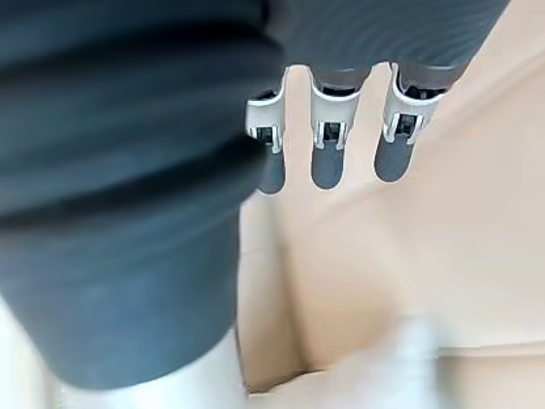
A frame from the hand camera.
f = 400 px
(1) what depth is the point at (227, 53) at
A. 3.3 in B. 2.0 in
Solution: B
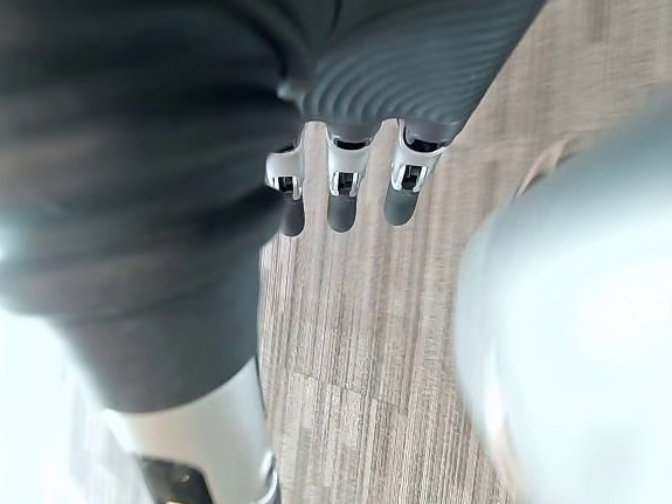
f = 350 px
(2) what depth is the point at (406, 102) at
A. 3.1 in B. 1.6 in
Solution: A
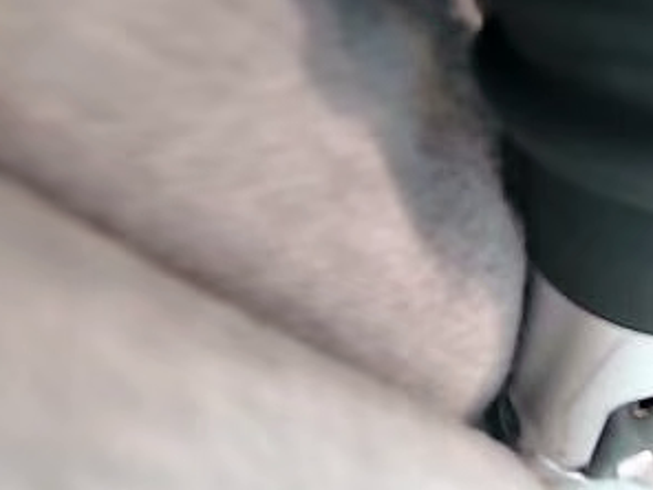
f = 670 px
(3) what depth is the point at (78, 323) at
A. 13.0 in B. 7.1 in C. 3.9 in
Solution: C
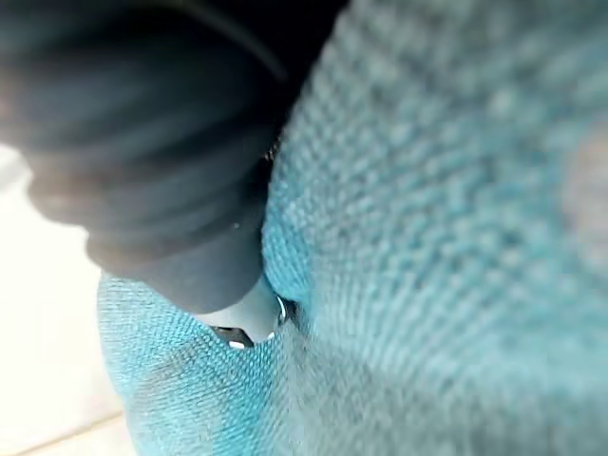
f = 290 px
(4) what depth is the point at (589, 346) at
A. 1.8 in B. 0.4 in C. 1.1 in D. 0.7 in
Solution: C
